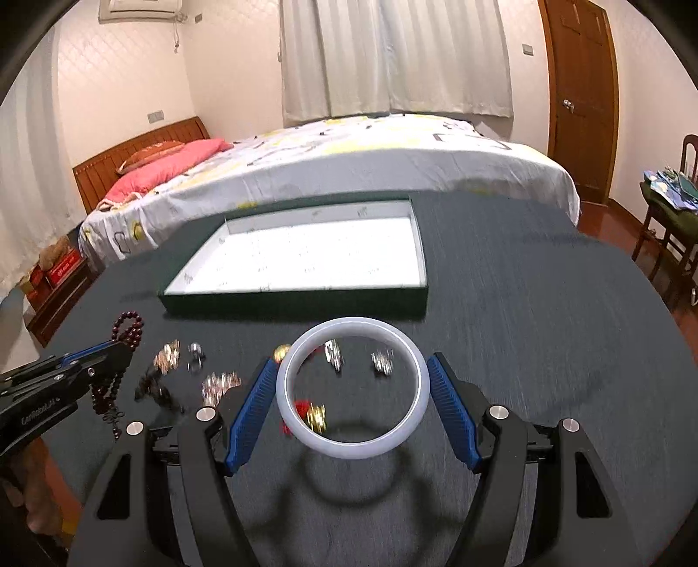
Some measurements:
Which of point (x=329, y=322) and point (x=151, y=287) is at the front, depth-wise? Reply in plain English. Point (x=329, y=322) is the nearer one.
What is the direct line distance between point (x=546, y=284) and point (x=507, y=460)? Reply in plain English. approx 278 millimeters
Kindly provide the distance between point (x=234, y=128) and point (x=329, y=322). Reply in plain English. I get 2366 millimeters.
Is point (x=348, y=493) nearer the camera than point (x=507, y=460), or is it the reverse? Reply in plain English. Point (x=507, y=460) is in front.
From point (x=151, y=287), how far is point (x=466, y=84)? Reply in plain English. It's about 1984 millimeters.
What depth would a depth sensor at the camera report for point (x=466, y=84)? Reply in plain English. Close to 1262 millimeters.
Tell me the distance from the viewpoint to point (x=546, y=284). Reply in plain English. Around 249 millimeters.
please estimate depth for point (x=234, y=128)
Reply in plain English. It's about 1778 millimeters away.
